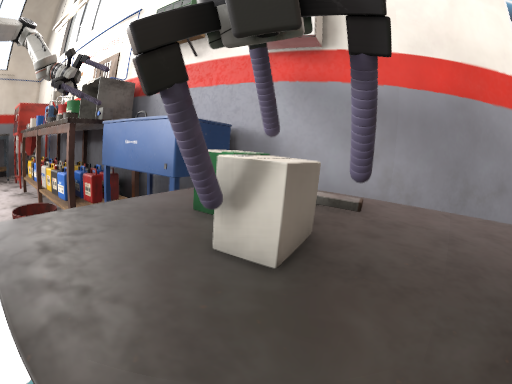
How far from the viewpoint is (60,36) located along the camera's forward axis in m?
3.08

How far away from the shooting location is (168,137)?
3.588ft

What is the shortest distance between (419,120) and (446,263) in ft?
3.60

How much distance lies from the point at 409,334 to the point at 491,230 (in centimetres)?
40.9

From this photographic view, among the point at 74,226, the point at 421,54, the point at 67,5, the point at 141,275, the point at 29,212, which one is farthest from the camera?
the point at 67,5

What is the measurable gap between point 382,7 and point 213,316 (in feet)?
0.60

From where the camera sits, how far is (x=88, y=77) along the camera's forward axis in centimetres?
239.3

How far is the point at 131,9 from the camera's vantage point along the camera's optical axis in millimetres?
1911

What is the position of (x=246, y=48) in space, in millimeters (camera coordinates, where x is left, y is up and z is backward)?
(60, 902, -1381)

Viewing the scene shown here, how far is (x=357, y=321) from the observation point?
11.9cm

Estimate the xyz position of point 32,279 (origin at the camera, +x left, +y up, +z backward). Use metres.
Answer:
(0.147, -0.057, -0.109)

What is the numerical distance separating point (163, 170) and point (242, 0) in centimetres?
113.8

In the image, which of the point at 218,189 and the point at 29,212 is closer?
the point at 218,189

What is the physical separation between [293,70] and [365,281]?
1338 mm

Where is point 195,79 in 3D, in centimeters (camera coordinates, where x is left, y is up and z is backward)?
(42.6, 79.2, -159.0)

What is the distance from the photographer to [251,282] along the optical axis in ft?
0.52

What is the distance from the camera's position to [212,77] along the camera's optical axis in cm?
152.2

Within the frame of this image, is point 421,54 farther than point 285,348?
Yes

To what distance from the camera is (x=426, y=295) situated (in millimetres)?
140

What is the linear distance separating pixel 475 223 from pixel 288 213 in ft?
1.49

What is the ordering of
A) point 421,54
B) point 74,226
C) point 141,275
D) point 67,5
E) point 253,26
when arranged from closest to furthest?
1. point 253,26
2. point 141,275
3. point 74,226
4. point 421,54
5. point 67,5

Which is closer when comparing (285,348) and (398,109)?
(285,348)

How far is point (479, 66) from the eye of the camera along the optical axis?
78.0 centimetres
